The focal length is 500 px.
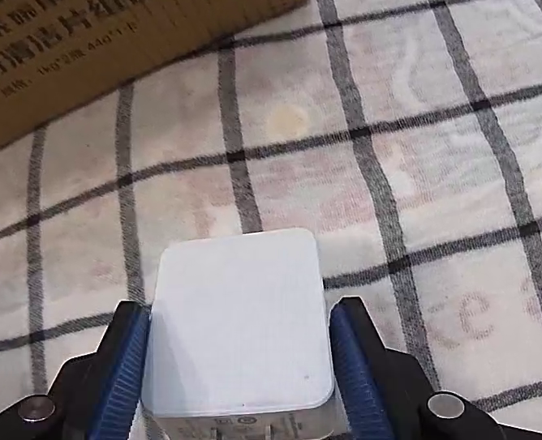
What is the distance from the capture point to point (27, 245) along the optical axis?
8.60 inches

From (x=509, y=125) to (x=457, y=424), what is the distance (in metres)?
0.15

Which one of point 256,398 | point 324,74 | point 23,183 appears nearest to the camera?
point 256,398

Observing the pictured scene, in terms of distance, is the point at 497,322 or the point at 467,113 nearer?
the point at 497,322

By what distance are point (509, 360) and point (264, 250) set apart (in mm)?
102

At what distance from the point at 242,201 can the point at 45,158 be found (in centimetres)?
10.9

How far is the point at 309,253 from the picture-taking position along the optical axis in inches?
4.97

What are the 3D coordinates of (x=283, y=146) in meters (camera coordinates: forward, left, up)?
(0.204, -0.005, 0.030)

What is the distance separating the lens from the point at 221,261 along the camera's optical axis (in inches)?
4.90

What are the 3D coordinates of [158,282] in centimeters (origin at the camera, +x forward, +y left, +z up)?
(12.0, 2.7, -1.6)

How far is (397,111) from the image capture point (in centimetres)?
19.8

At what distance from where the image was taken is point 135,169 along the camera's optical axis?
8.55 inches

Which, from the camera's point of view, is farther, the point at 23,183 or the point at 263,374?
the point at 23,183

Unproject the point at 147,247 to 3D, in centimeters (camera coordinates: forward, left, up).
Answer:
(20.4, 5.1, -1.2)

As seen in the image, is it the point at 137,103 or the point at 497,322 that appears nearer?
the point at 497,322

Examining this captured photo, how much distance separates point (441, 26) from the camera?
0.674 ft

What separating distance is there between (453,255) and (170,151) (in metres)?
0.13

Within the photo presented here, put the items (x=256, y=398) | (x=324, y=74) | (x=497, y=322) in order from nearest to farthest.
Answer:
(x=256, y=398) < (x=497, y=322) < (x=324, y=74)

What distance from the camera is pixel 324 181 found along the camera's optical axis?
196 mm

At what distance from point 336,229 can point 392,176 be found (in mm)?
30

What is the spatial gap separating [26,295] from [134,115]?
99 millimetres

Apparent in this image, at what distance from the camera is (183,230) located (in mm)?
202

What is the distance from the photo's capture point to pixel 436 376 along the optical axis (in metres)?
0.16
